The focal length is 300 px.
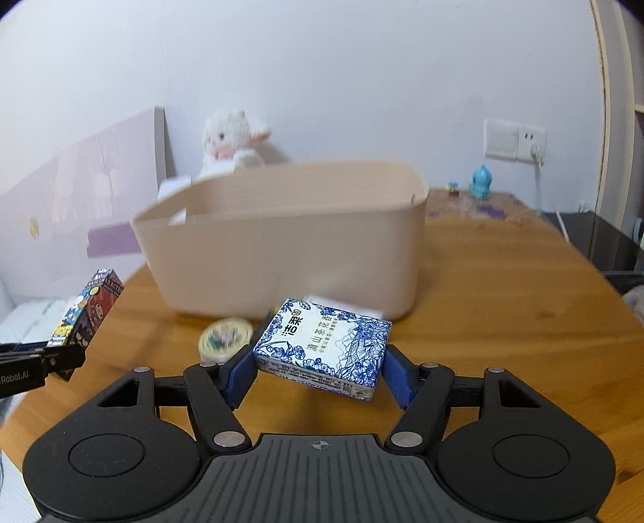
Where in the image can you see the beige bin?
(282, 237)

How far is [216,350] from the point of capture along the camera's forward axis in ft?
0.789

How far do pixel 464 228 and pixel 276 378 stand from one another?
0.379 metres

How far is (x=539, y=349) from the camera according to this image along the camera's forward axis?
0.716 feet

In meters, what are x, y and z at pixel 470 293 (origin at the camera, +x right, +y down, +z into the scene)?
(0.163, 0.010, 0.303)

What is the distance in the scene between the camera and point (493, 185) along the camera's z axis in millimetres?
613

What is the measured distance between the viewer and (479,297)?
0.295m

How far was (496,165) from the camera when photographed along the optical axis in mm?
585

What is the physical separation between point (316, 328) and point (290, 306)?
0.77 inches

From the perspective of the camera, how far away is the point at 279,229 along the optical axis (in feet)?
0.713

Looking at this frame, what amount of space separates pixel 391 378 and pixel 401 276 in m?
0.135

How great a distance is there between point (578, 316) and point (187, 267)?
41.1 centimetres

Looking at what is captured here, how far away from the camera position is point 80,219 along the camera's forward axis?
0.722m

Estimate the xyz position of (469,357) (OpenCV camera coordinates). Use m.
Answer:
(0.125, 0.062, 0.228)

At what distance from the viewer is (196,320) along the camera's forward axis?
311 millimetres

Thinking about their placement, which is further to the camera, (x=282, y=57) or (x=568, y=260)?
(x=282, y=57)

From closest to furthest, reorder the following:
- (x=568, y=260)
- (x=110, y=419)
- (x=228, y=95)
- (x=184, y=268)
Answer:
(x=110, y=419), (x=184, y=268), (x=568, y=260), (x=228, y=95)

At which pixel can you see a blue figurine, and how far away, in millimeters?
(482, 182), 555 millimeters

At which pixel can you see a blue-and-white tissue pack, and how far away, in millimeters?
[324, 348], 131 millimeters

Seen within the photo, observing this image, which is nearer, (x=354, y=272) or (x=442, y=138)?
(x=354, y=272)
